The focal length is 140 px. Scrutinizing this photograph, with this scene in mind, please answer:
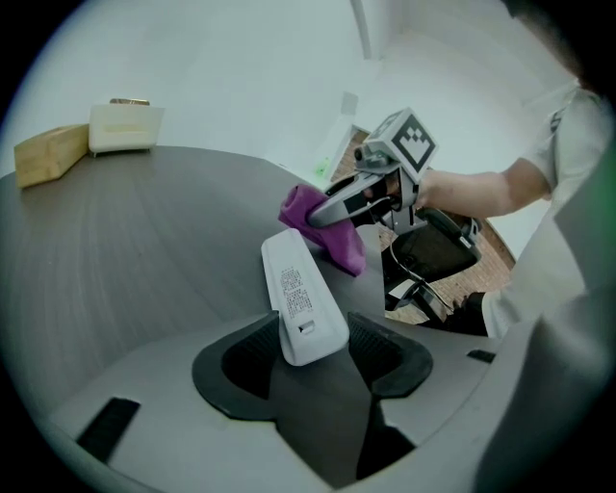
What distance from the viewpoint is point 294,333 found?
0.089 meters

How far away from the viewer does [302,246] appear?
0.402 ft

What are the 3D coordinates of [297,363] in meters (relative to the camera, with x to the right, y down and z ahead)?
(-0.008, 0.076, 0.077)

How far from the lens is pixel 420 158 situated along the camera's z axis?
128 mm

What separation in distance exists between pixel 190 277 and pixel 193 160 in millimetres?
431

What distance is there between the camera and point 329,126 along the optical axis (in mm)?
1215

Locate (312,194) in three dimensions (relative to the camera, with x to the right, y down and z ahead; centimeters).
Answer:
(0.3, -6.2, 17.7)

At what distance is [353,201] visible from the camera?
0.535ft

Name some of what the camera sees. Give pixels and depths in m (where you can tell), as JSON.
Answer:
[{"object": "slim white plastic remote control", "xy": [298, 295], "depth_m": 0.103}, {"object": "cream rectangular box", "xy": [126, 126]}]

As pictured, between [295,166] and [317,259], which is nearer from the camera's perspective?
[317,259]

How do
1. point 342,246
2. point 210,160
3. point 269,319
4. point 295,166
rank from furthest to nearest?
point 295,166 → point 210,160 → point 342,246 → point 269,319

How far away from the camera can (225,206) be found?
8.38 inches

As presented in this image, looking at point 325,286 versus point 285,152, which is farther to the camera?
point 285,152

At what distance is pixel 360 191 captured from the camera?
15.6cm

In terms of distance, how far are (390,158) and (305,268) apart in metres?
0.159

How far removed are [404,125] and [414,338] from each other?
191 millimetres

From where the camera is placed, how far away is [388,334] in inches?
2.21

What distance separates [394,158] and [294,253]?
0.153 metres
